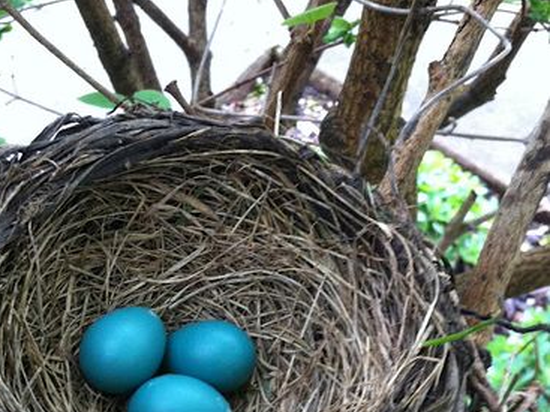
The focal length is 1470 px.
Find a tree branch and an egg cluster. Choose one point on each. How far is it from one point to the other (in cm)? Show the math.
Tree branch: pixel (495, 74), depth ≈ 47.1 cm
Egg cluster: pixel (168, 376), depth ≈ 43.7 cm
Difference across the image ≈ 14.2 cm
Depth difference = 47.1 − 43.7 = 3.4 cm
Total distance = √(difference across the image² + depth difference²) = √(14.2² + 3.4²) = 14.6 cm
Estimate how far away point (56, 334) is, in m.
0.437
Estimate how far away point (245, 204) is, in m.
0.436
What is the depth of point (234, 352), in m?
0.441
